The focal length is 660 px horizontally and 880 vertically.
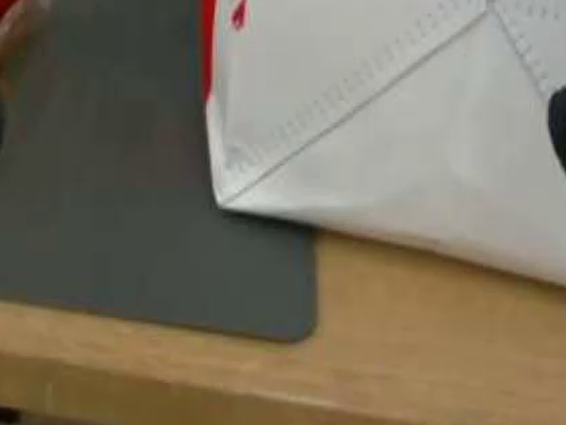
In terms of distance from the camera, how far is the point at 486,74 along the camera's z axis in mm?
269

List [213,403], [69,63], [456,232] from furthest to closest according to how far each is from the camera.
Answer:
1. [69,63]
2. [456,232]
3. [213,403]

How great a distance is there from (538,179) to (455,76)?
0.047 m

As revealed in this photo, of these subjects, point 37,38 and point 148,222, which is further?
point 37,38

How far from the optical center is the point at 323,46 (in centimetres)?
28.1

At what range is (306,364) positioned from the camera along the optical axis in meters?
0.262

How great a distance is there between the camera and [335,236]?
0.316 m

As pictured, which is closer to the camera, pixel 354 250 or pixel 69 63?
pixel 354 250

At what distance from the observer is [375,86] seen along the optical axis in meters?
0.280

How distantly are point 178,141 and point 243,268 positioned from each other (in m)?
0.089

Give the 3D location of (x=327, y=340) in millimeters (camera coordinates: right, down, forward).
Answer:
(17, 38, 273)

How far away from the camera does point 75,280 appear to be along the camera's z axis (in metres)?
0.271

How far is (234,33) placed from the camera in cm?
29.2

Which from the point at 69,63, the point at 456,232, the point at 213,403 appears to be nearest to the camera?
the point at 213,403

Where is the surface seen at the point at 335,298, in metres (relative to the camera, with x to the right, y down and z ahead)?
(0.022, 0.027, 0.289)

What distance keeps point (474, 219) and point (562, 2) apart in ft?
0.248

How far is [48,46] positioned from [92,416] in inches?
9.07

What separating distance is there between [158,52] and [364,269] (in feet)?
0.675

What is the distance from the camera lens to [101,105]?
0.375 m

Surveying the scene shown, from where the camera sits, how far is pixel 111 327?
259 millimetres

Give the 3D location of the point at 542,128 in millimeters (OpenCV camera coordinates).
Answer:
(103, -26, 273)

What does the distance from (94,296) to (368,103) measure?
5.06 inches

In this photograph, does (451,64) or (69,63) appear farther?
(69,63)
